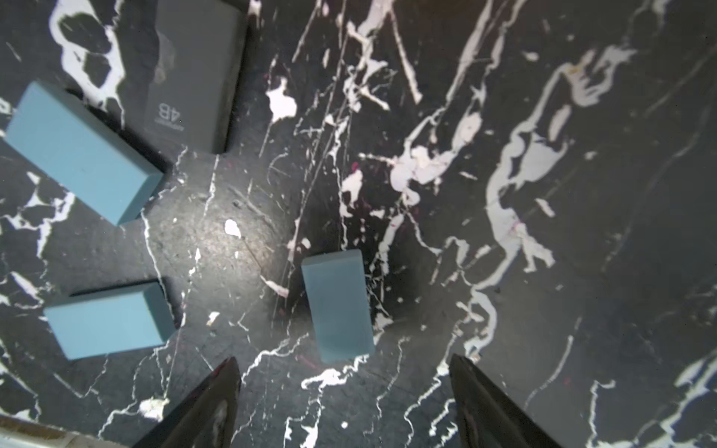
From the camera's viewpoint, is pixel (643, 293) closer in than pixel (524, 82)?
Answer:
No
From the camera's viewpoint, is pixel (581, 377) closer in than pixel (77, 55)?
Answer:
No
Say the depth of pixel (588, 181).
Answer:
10.3 cm
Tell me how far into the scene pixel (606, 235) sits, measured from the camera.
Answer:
10.9 cm
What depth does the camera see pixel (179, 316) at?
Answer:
11.6 cm
